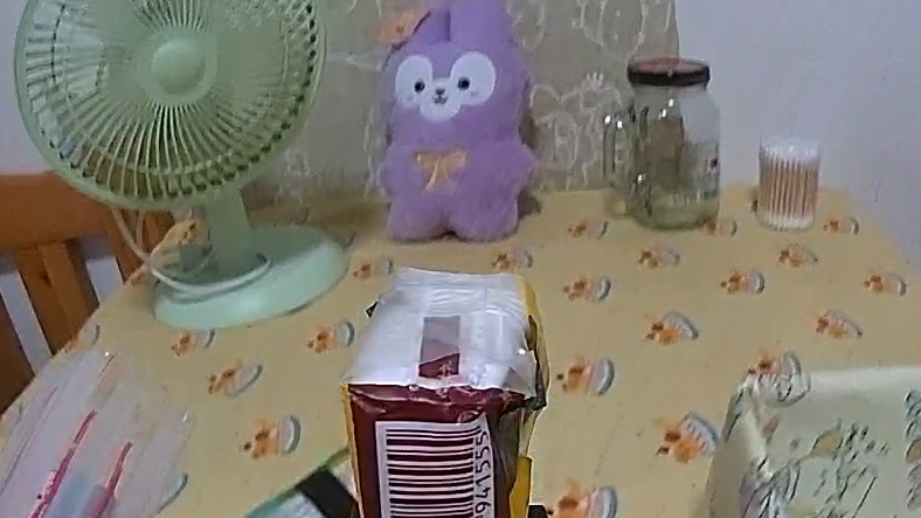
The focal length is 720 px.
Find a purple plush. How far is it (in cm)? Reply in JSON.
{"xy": [454, 82], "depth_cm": 60.4}
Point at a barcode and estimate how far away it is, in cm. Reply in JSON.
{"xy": [435, 468], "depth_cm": 8.6}
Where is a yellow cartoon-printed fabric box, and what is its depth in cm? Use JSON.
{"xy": [824, 462], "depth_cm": 24.6}
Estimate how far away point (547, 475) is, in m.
0.365
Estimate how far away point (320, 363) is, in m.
0.492
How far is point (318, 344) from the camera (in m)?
0.520
